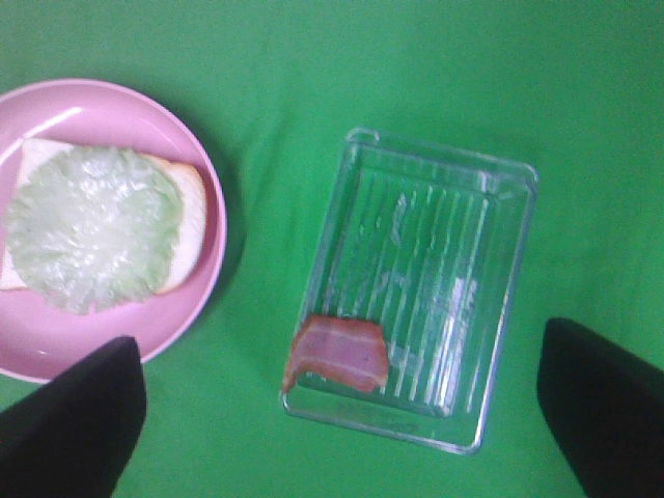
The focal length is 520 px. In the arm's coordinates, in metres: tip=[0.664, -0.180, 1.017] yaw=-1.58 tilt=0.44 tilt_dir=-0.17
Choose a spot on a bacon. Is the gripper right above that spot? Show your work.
Bacon: at (344, 350)
Where the gripper would land: (296, 298)
Offset right in the image: about 0.034 m
Offset up in the image: about -0.037 m
Image right, in the arm's axes = (cos(yaw), sin(yaw)) = (cos(-1.58), sin(-1.58)) = (-0.009, -1.000)
Image up, in the arm's axes = (-sin(yaw), cos(yaw)) = (1.000, -0.009)
Move = offset right * image right + offset up * image up = 0.034 * (-0.009, -1.000) + (-0.037) * (1.000, -0.009) = (-0.037, -0.034) m
New position = tip + move = (0.664, -0.180) + (-0.037, -0.034) = (0.627, -0.214) m
Length of the move = sqrt((-0.037)^2 + (-0.034)^2) = 0.050 m
Lined up (within 0.02 m)? 0.050 >= 0.02, so no
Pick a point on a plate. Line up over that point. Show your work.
Plate: at (45, 339)
Where the gripper would land: (296, 298)
Offset right in the image: about -0.175 m
Offset up in the image: about -0.028 m
Image right, in the arm's axes = (cos(yaw), sin(yaw)) = (cos(-1.58), sin(-1.58)) = (-0.009, -1.000)
Image up, in the arm's axes = (-sin(yaw), cos(yaw)) = (1.000, -0.009)
Move = offset right * image right + offset up * image up = -0.175 * (-0.009, -1.000) + (-0.028) * (1.000, -0.009) = (-0.026, 0.175) m
New position = tip + move = (0.664, -0.180) + (-0.026, 0.175) = (0.638, -0.005) m
Length of the move = sqrt((-0.026)^2 + 0.175^2) = 0.177 m
Lined up before the move (within 0.02 m)? 0.177 >= 0.02, so no
